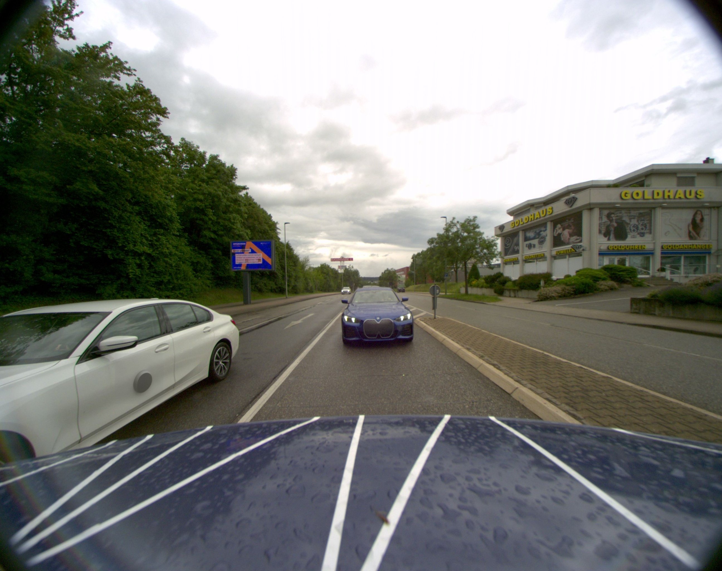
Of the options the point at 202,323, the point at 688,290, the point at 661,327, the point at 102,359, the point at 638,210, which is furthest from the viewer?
the point at 638,210

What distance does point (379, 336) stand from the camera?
6.00 m

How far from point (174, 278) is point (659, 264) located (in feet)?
147

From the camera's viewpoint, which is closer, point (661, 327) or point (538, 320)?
point (661, 327)

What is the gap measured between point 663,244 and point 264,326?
124 feet

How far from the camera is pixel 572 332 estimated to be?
332 inches

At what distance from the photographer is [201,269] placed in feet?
77.7

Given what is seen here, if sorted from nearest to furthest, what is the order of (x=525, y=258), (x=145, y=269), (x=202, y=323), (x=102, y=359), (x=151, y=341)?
(x=102, y=359)
(x=151, y=341)
(x=202, y=323)
(x=145, y=269)
(x=525, y=258)

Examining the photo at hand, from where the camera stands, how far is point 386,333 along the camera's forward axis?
19.7 feet

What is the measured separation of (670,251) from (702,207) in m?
5.46

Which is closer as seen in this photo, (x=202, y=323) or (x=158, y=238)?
(x=202, y=323)

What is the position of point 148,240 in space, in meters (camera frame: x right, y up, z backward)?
(-13.86, 3.09, -16.39)

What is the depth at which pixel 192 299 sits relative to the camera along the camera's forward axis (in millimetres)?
21699

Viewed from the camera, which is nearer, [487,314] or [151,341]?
[151,341]

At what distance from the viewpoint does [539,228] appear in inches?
1295

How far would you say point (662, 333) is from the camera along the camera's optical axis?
8388mm

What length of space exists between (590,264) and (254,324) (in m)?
31.6

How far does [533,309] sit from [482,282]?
22.9 meters

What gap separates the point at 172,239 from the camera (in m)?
18.3

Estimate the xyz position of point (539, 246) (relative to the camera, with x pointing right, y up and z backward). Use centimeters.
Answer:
(2301, 543, -3294)

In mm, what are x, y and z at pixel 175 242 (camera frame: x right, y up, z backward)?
(-14404, 3538, -19560)

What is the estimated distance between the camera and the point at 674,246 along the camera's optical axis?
25360mm

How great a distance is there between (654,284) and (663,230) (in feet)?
29.7
